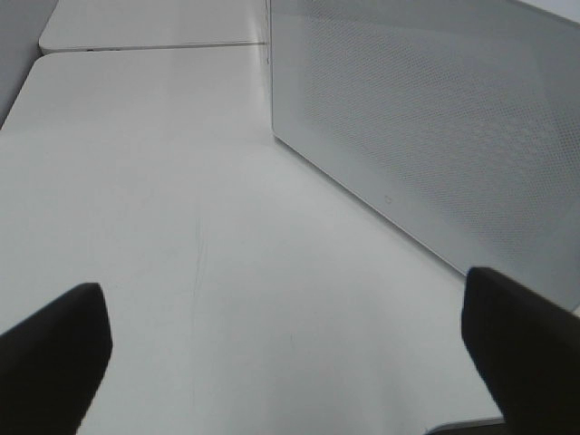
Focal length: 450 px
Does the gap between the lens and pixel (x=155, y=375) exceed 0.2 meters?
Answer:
yes
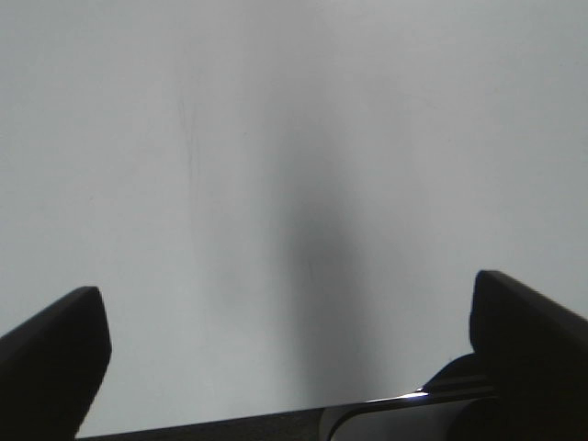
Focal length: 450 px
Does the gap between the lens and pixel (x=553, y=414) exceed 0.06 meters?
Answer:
yes
